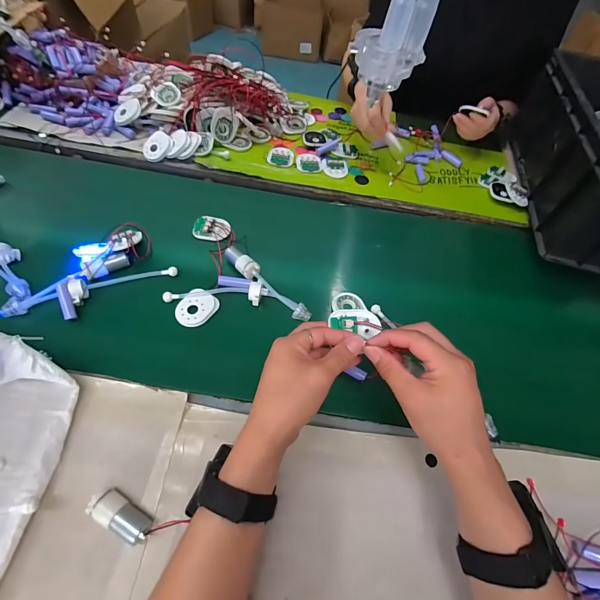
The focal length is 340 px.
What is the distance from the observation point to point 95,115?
661 mm

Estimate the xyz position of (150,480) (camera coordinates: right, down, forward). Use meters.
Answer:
(-0.156, 0.189, 0.351)

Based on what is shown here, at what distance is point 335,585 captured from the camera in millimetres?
326

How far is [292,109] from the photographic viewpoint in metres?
0.76

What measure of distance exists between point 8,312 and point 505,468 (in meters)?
0.65

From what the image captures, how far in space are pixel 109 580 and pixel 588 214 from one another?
756 millimetres

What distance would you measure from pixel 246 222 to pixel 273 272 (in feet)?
0.37

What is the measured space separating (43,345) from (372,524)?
1.548ft

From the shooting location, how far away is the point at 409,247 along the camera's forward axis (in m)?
0.98

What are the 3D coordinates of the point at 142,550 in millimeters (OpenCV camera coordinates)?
(-152, 241, 323)

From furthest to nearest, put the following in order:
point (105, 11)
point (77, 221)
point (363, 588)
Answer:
point (105, 11) → point (77, 221) → point (363, 588)

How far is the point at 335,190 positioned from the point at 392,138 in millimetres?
137

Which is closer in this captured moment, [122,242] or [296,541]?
[296,541]

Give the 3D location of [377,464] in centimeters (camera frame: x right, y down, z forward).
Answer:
(8.7, 18.5, 37.9)

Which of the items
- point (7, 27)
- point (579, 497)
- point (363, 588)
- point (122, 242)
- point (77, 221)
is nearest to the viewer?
point (363, 588)

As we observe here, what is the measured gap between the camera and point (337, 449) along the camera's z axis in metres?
0.39

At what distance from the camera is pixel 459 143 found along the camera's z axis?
0.79 metres

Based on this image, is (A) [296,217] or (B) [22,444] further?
(A) [296,217]

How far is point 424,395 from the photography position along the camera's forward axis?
29.6 cm

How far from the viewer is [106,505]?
321 mm

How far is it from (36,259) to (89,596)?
1.395 ft

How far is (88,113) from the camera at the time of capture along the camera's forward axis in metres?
0.67

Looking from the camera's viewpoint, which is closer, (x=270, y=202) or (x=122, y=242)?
(x=122, y=242)
